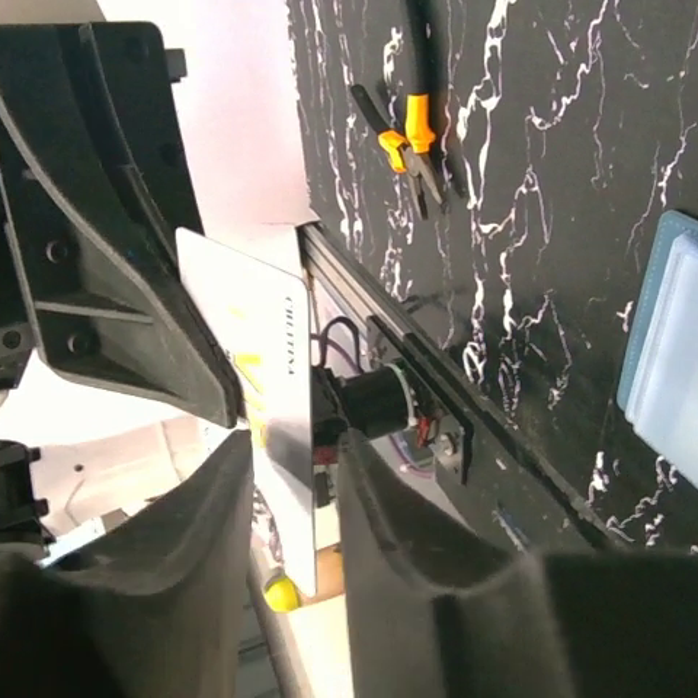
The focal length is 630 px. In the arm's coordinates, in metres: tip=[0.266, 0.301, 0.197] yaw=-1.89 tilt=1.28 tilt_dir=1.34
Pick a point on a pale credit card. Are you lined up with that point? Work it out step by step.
Pale credit card: at (265, 327)
Spot straight below the gripper: (294, 436)
Error right in the image ≈ -0.014 m
Error up in the image ≈ 0.026 m
Image right, in the arm's axes = (cos(yaw), sin(yaw)) = (cos(-1.89), sin(-1.89)) = (-0.314, -0.949)
Image up, in the arm's axes = (-sin(yaw), cos(yaw)) = (0.949, -0.314)
Move = error right × image right + error up × image up = -0.014 × (-0.314, -0.949) + 0.026 × (0.949, -0.314) = (0.029, 0.005) m
Target = tip + move = (0.266, 0.301) + (0.029, 0.005) = (0.295, 0.306) m
Distance to move = √(0.029² + 0.005²) = 0.029 m
Lined up (within 0.02 m)? 0.029 ≥ 0.02, so no
